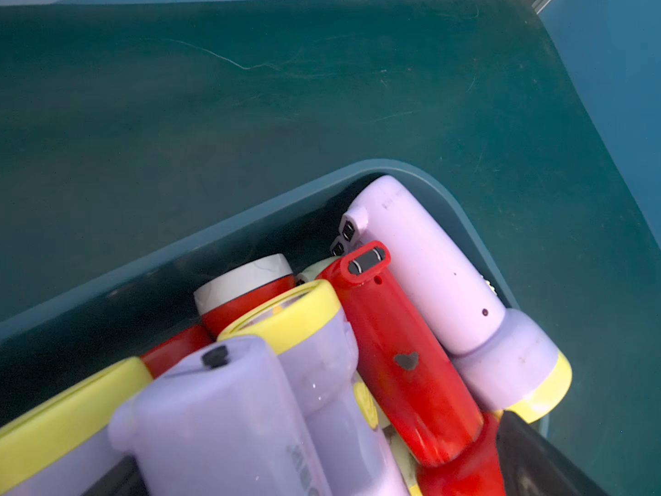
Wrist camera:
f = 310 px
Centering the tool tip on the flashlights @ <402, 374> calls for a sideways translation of 24 millimeters right.
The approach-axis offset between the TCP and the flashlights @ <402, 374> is 23 millimeters.
